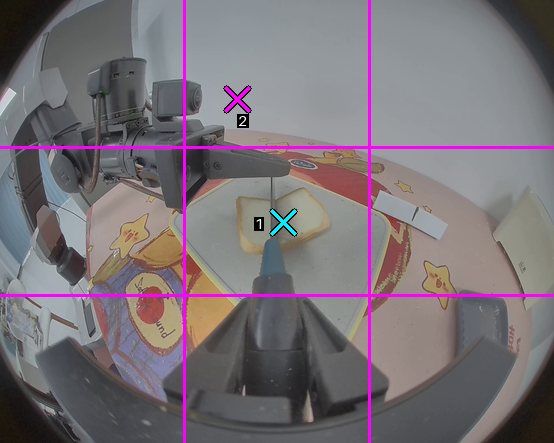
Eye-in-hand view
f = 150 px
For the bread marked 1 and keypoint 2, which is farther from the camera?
Keypoint 2.
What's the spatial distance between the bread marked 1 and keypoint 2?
21.8 inches.
